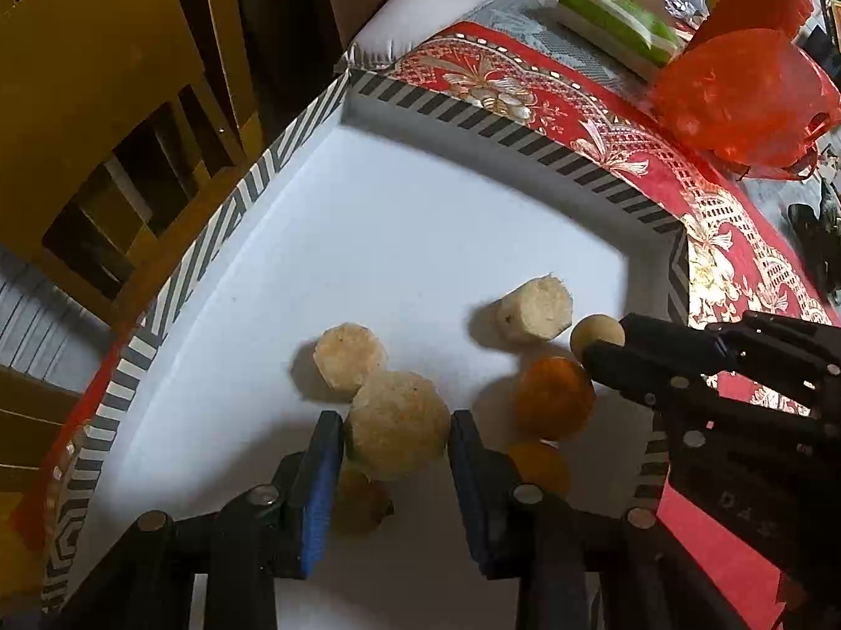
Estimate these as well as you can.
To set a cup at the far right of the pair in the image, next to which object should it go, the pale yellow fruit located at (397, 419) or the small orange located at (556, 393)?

the small orange

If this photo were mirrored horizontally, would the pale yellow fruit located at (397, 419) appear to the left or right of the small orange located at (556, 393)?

right

